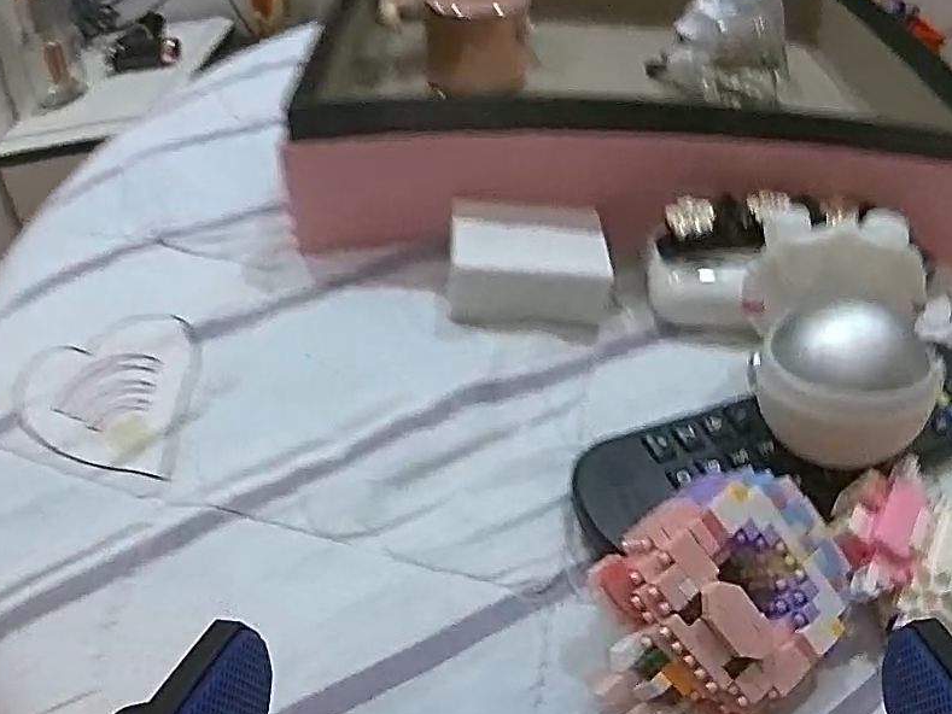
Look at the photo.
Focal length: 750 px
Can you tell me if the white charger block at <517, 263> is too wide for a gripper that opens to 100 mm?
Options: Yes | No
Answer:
No
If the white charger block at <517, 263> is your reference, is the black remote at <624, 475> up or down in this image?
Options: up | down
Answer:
down
